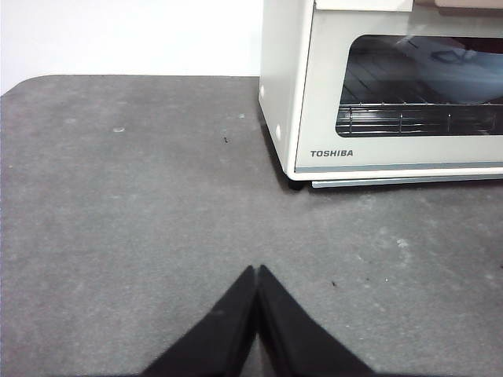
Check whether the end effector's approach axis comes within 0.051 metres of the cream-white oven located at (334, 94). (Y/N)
N
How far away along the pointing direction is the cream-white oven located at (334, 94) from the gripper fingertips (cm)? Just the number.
20.8
